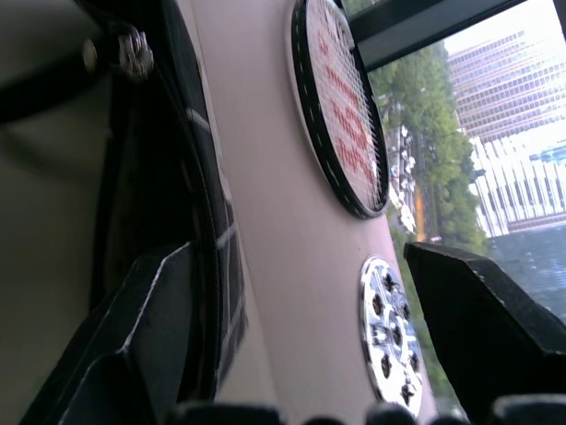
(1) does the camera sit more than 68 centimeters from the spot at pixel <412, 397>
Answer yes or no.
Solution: No.
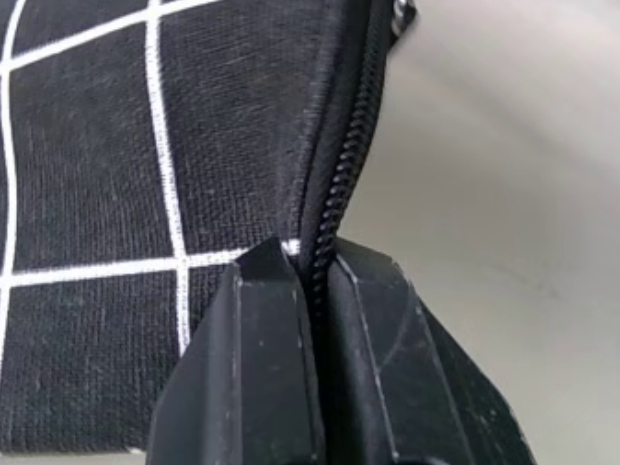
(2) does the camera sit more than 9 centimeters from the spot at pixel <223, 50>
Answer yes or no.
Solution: Yes.
